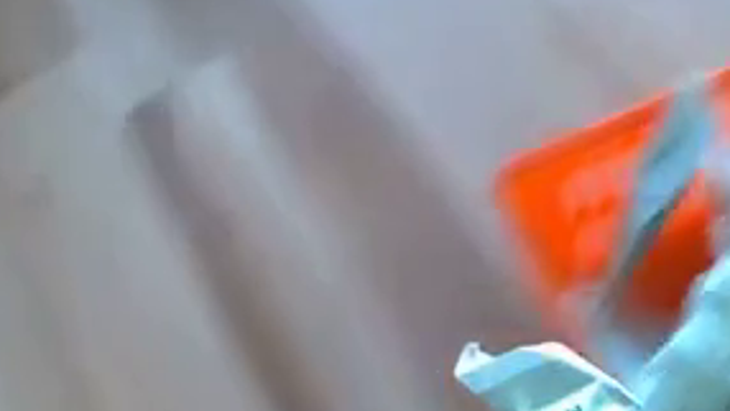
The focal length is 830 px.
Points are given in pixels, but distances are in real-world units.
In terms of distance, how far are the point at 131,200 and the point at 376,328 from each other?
0.348 feet

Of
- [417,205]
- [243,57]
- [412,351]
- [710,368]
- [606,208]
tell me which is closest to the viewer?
[710,368]

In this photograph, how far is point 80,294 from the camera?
30.4 centimetres

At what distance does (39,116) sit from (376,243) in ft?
0.488

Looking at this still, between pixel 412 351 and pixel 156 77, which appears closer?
pixel 412 351

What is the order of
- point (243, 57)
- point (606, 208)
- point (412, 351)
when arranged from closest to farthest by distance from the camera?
point (606, 208)
point (412, 351)
point (243, 57)

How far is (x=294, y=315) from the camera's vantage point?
0.274m

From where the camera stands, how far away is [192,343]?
28.2 cm

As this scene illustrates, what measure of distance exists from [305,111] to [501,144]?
73 mm

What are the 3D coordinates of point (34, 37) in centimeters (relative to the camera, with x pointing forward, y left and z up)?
(36.3, 12.7, 6.4)

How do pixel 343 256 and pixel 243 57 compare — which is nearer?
pixel 343 256

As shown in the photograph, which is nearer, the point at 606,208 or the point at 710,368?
the point at 710,368

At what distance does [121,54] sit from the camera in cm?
34.5

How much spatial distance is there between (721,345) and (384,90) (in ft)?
0.546

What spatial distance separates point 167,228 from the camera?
0.304 meters

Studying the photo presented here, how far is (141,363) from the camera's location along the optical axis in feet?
0.934

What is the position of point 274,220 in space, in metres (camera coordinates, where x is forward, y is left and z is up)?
(0.292, 0.029, -0.006)

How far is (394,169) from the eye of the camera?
0.939 ft

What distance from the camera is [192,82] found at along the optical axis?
1.078 ft

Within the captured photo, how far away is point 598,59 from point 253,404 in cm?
16.1

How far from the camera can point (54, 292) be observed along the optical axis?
1.008 feet

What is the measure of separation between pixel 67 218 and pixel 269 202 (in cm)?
7.6

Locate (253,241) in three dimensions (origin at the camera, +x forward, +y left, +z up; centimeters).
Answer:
(29.1, 3.6, -1.3)
